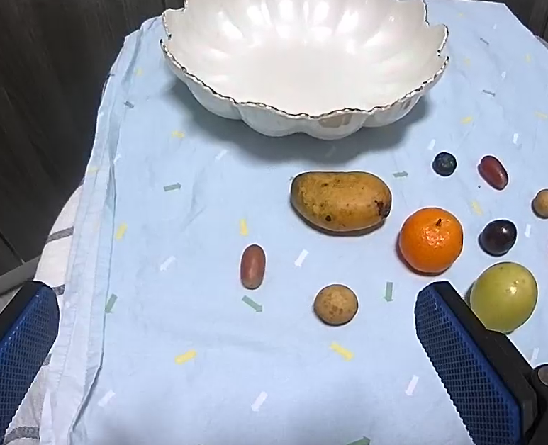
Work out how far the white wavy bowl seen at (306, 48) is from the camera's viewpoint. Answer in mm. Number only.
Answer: 462
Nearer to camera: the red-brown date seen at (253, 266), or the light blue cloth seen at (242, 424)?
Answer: light blue cloth
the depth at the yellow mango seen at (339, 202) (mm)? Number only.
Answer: 306
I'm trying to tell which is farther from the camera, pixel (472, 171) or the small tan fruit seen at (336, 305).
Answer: pixel (472, 171)
